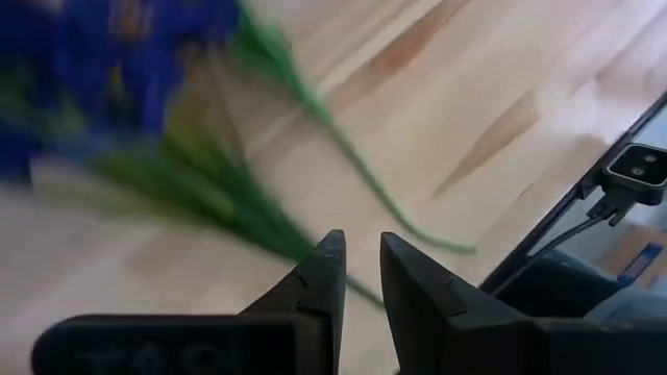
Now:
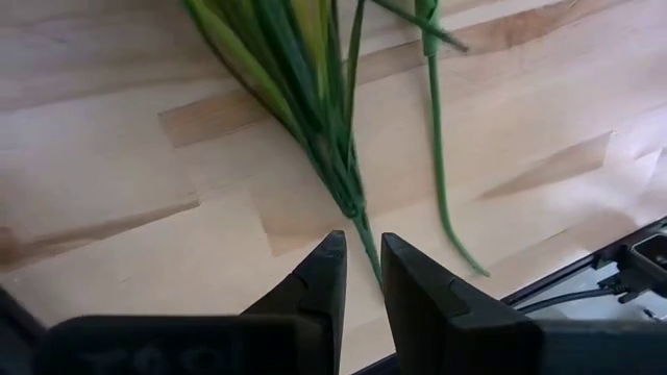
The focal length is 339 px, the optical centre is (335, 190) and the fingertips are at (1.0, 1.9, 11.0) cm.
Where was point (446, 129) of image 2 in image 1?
[371, 159]
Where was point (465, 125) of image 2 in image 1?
[387, 148]
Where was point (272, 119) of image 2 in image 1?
[211, 225]
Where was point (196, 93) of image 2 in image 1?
[144, 233]
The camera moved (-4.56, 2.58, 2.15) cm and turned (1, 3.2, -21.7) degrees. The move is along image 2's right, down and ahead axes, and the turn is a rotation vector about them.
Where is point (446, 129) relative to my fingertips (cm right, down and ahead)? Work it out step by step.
In image 1: (371, 159)
Lens distortion: small
Corrected for the turn = (371, 159) rotated by (-1, -3.2, 21.7) degrees = (360, 177)
Shift in x = 360 − 446 = -86 px
Pixels from centre = 360 − 335 = 25 px
Depth = (focal length × move right − pixels from centre × move ahead) / shift = (339 × (-4.56) − 25 × 2.15) / (-86) = (-1545.84 − 53.75) / (-86) = -1599.59 / (-86) = 18.6 cm
Right of the camera = (x − centre x) × depth / focal length = (446 − 335) × 18.6 / 339 = 6.1 cm
Down from the camera = (y − centre y) × depth / focal length = (129 − 190) × 18.6 / 339 = -3.3 cm
From the fingertips = (right, down, depth) − fingertips = (6.1, -3.3, 18.6) − (1.0, 1.9, 11.0) = (5.1, -5.2, 7.6) cm
Would closing now pinch that exact spot? no
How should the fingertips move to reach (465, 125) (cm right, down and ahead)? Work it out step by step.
In image 1: (387, 148)
Lens distortion: small
Corrected for the turn = (387, 148) rotated by (-1, -3.2, 21.7) degrees = (379, 173)
Shift in x = 379 − 465 = -86 px
Pixels from centre = 379 − 335 = 44 px
Depth = (focal length × move right − pixels from centre × move ahead) / shift = (339 × (-4.56) − 44 × 2.15) / (-86) = (-1545.84 − 94.6) / (-86) = -1640.44 / (-86) = 19.1 cm
Right of the camera = (x − centre x) × depth / focal length = (465 − 335) × 19.1 / 339 = 7.3 cm
Down from the camera = (y − centre y) × depth / focal length = (125 − 190) × 19.1 / 339 = -3.7 cm
From the fingertips = (right, down, depth) − fingertips = (7.3, -3.7, 19.1) − (1.0, 1.9, 11.0) = (6.3, -5.6, 8.1) cm
Would closing now pinch that exact spot? no
